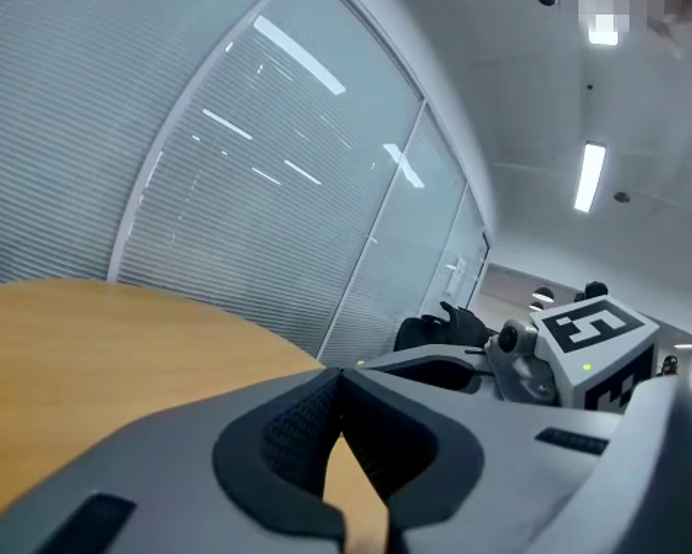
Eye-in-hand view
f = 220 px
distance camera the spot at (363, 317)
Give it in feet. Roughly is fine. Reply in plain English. The spot at (363, 317) has a depth from the camera of 5 feet.
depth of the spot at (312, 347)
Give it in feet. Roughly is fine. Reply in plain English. The spot at (312, 347) appears at a camera distance of 4 feet.
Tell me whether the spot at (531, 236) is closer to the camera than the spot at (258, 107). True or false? false
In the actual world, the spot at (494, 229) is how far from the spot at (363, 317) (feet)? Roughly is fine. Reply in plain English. The real-world distance between the spot at (494, 229) and the spot at (363, 317) is approximately 10 feet.
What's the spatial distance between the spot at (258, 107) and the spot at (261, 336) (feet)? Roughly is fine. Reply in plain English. The spot at (261, 336) lies at a distance from the spot at (258, 107) of about 3 feet.
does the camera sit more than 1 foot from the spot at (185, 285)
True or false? true
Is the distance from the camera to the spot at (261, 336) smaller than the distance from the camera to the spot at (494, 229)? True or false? true
